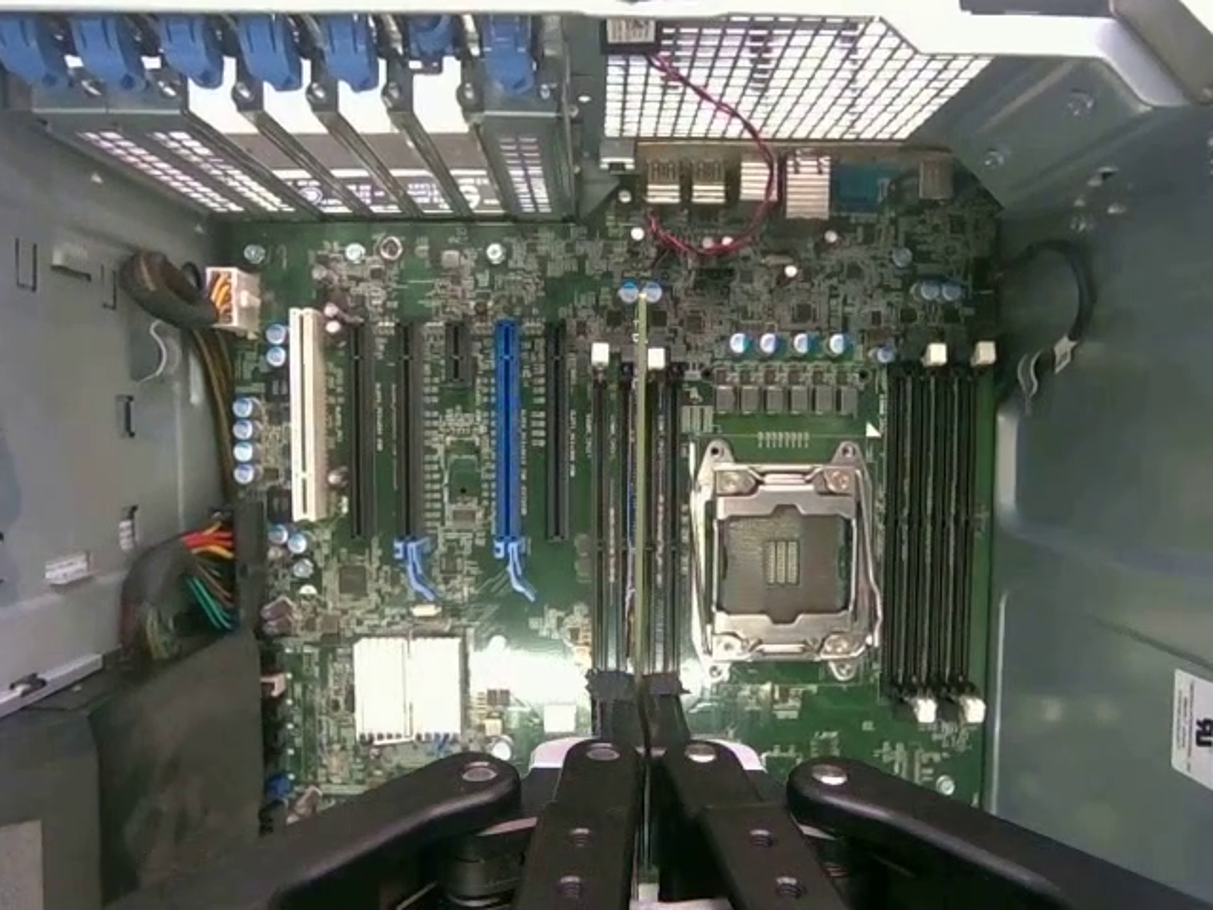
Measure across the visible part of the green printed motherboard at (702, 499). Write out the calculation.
True size ~ 30.6 cm
Edge pixels: (269, 508), (989, 494)
Size in the image = sqrt((989 - 269)**2 + (508 - 494)**2) = 720 px
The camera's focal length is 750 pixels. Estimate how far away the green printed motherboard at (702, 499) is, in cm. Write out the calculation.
Depth = focal length * true size / size in the image = 750 * 30.6 / 720 = 31.9 cm
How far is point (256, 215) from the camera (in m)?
0.300
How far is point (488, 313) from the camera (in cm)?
31.3
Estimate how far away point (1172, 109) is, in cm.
18.2
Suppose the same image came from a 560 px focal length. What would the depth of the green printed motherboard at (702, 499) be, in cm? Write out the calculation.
Depth = focal length * true size / size in the image = 560 * 30.6 / 720 = 23.8 cm
